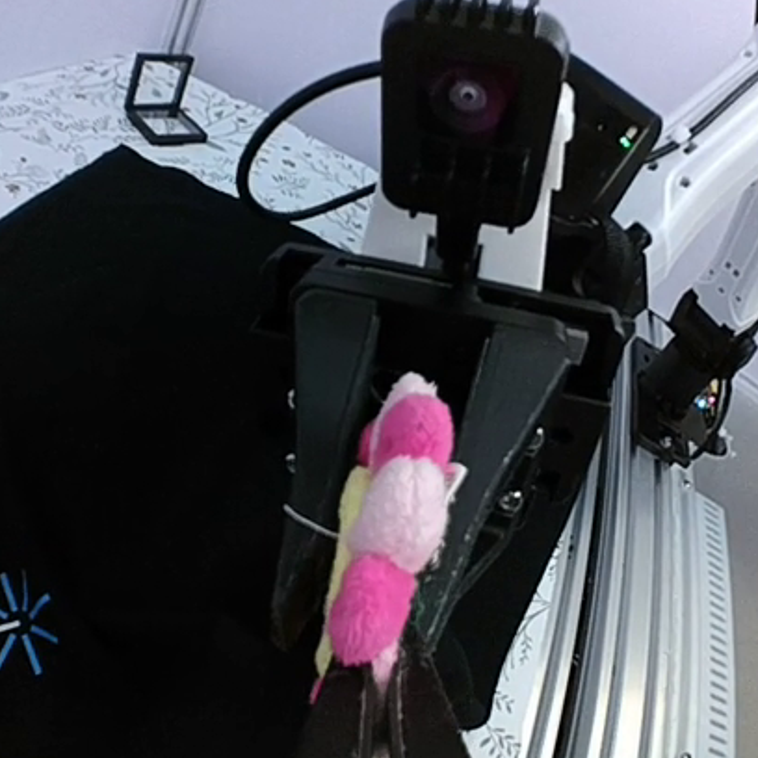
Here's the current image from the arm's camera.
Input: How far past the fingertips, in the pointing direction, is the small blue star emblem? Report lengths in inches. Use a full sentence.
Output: The axial distance from the jaws to the small blue star emblem is 3.8 inches.
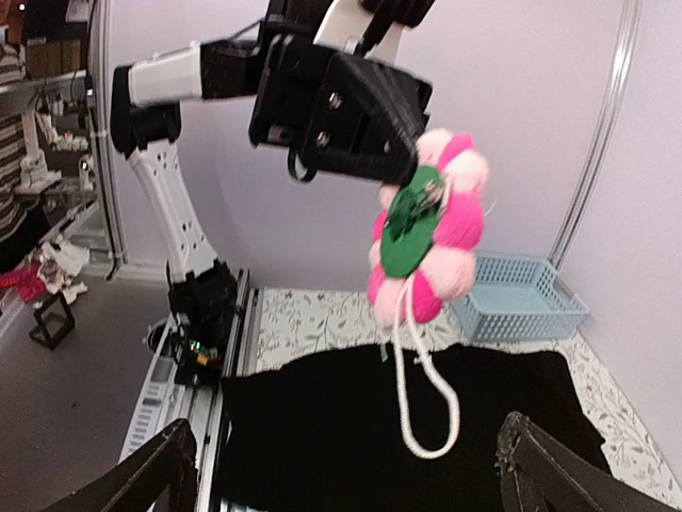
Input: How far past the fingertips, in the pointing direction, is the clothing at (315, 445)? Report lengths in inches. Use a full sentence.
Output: The axial distance from the jaws to the clothing at (315, 445) is 8.9 inches.
